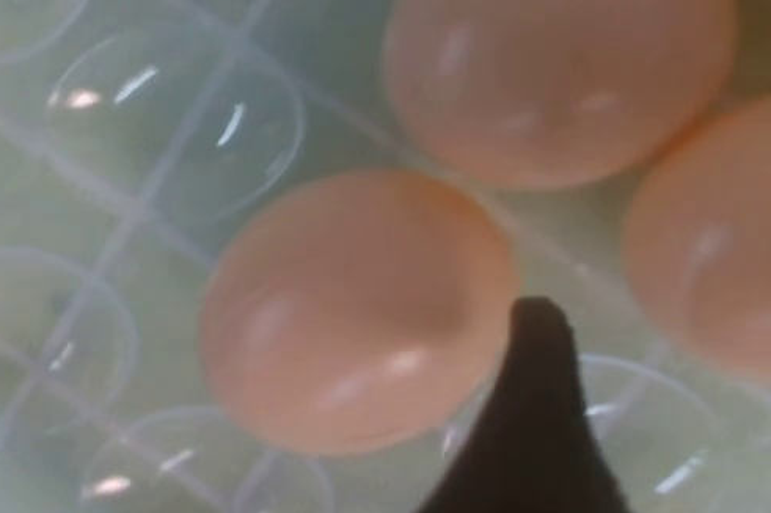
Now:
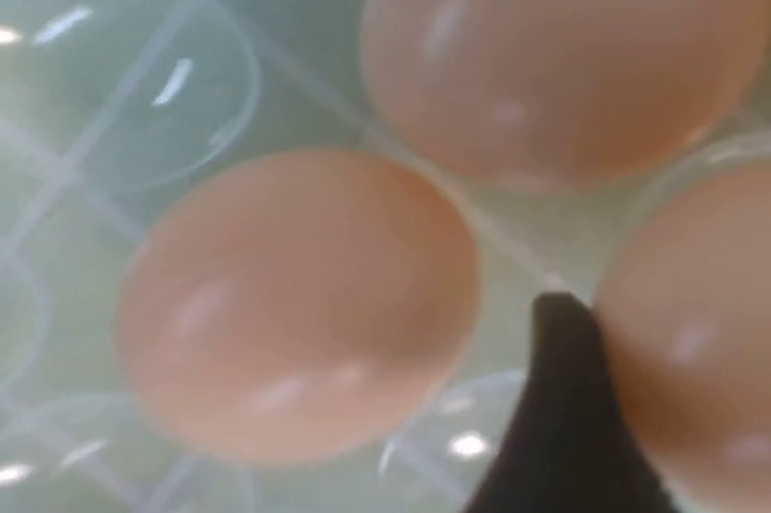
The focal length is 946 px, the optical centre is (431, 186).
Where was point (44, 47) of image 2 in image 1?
[122, 105]
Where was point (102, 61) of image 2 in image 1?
[166, 113]
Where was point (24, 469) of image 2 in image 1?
[123, 481]
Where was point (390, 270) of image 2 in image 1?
[428, 265]
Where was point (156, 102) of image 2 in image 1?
[219, 143]
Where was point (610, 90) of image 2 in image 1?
[601, 91]
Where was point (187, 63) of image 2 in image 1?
[242, 107]
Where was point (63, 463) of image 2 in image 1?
[158, 472]
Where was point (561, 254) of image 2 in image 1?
[583, 245]
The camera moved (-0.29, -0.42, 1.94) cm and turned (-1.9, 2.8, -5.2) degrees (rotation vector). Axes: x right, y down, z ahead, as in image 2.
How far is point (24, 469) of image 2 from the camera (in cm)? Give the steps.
Match in image 1: (123, 481)
Lens distortion: small
Without the rotation = (123, 481) rotated by (1.9, -2.8, 5.2) degrees = (50, 421)
Disparity in y = 421 - 469 = -48 px
Pixels from centre = 421 - 186 = 235 px
Depth = (focal length · move down - pixels from centre · move ahead) / disparity = (946 · (-0.42) - 235 · 1.94) / (-48) = (-397.32 - 455.9) / (-48) = -853.22 / (-48) = 17.8 cm
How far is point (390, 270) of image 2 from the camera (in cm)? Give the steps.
Match in image 1: (428, 265)
Lens distortion: small
Without the rotation = (428, 265) rotated by (1.9, -2.8, 5.2) degrees = (376, 231)
Disparity in y = 231 - 270 = -39 px
Pixels from centre = 231 - 186 = 45 px
Depth = (focal length · move down - pixels from centre · move ahead) / disparity = (946 · (-0.42) - 45 · 1.94) / (-39) = (-397.32 - 87.3) / (-39) = -484.62 / (-39) = 12.4 cm
